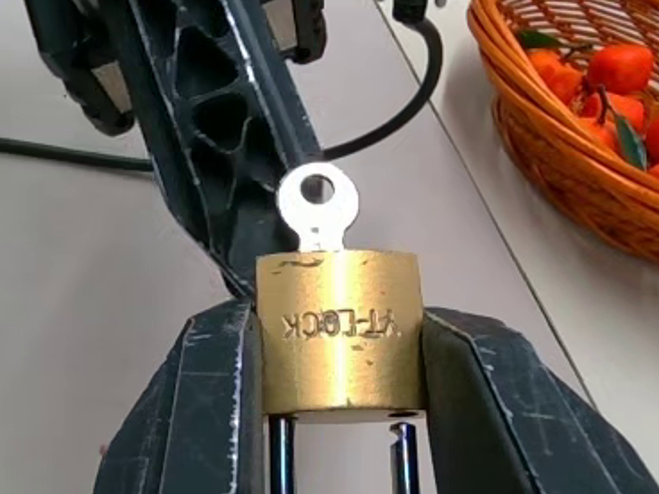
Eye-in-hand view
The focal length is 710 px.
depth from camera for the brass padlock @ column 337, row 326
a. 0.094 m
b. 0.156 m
a
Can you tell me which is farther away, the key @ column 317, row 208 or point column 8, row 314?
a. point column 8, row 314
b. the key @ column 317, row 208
a
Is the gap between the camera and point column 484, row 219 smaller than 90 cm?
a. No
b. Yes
b
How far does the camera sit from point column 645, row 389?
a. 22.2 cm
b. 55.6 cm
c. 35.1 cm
c
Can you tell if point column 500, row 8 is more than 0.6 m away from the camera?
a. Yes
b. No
b
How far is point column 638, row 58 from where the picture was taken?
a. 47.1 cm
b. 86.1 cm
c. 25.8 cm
a
